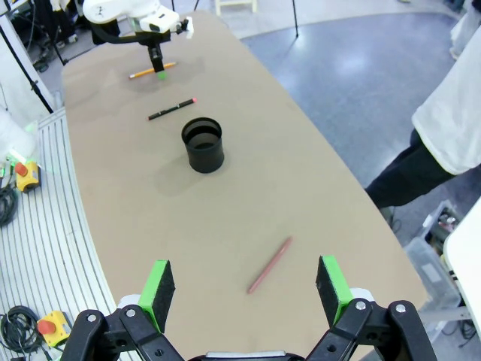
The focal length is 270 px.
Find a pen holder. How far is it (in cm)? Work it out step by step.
Position in the image: (203, 131)
Edge pixels: (197, 118), (212, 170)
Size in the image = √((212 − 197)² + (170 − 118)²) = 54 px
Real size ≈ 12.0 cm
Distance = focal length × real size ÷ size in the image = 270 × 12.0 ÷ 54 = 60.0 cm
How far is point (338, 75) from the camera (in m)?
2.09
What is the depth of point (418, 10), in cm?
295.0
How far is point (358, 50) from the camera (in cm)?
227.7
